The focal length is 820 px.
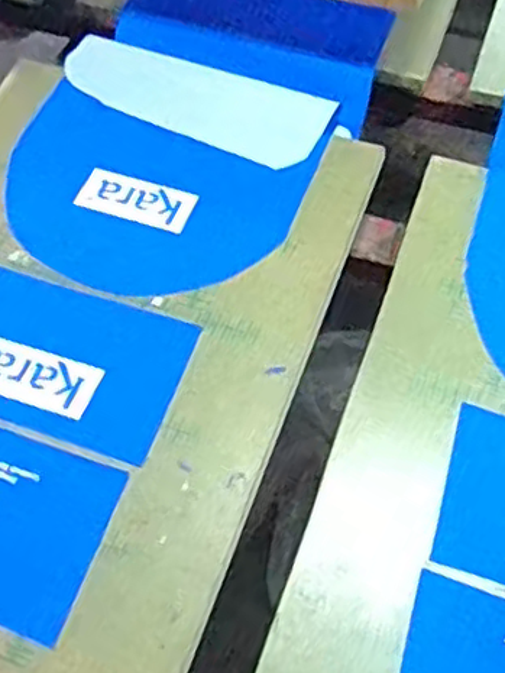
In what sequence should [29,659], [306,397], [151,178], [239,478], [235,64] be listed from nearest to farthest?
[29,659] → [239,478] → [306,397] → [151,178] → [235,64]

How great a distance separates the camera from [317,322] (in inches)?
30.65

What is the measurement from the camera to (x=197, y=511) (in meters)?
0.684

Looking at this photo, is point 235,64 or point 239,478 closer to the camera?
point 239,478

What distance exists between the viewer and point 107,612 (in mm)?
648

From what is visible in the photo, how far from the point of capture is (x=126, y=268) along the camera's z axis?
81.7cm

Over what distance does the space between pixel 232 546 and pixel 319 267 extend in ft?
0.923

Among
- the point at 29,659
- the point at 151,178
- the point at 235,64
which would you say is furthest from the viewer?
the point at 235,64

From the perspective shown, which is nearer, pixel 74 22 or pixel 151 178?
pixel 151 178

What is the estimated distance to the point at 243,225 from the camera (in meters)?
0.836

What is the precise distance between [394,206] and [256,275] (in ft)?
0.955

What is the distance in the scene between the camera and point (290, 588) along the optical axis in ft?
2.124

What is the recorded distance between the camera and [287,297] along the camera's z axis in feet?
2.580

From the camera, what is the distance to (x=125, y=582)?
660 mm

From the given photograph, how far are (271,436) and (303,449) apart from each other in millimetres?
35

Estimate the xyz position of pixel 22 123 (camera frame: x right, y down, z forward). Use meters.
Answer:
(-0.255, -0.237, 0.919)

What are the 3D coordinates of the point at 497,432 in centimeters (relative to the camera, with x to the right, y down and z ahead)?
(21.2, 8.2, 70.5)

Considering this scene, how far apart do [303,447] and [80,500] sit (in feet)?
0.634

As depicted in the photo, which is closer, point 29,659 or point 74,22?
point 29,659

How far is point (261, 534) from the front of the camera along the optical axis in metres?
0.696

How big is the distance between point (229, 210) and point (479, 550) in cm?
41.2

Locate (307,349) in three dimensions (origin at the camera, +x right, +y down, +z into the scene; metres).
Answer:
(0.052, 0.012, 0.765)

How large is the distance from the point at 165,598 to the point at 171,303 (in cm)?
27.1
